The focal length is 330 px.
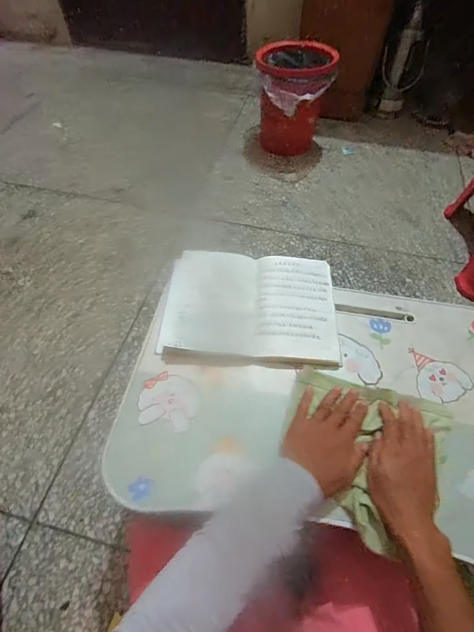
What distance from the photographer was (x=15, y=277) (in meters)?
0.88

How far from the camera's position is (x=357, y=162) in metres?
1.16

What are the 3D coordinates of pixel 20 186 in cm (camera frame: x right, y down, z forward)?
(-69.0, -41.4, 105.2)

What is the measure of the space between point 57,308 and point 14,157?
63.6 centimetres

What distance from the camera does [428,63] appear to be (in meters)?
1.14

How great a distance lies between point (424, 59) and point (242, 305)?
1.20m

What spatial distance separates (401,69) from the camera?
1.15 m

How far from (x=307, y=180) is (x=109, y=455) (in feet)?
3.35

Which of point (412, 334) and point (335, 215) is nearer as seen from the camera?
point (412, 334)

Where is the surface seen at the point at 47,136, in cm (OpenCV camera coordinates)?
(-66.8, -63.4, 116.8)

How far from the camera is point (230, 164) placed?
1.17 m

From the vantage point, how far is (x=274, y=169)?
1146 mm

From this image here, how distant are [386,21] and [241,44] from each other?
1.958 feet

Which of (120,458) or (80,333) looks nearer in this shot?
(120,458)

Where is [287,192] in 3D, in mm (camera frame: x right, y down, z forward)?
(166, -407, 1088)

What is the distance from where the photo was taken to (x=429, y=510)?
384mm

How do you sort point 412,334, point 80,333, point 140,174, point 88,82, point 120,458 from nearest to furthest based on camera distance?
point 120,458 → point 412,334 → point 80,333 → point 140,174 → point 88,82

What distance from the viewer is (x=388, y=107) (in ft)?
4.10

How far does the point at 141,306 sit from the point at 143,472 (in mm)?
505

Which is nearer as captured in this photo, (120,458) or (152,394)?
(120,458)

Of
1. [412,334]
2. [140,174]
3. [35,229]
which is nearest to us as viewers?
[412,334]

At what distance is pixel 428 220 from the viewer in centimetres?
101.3

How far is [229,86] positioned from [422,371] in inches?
54.83
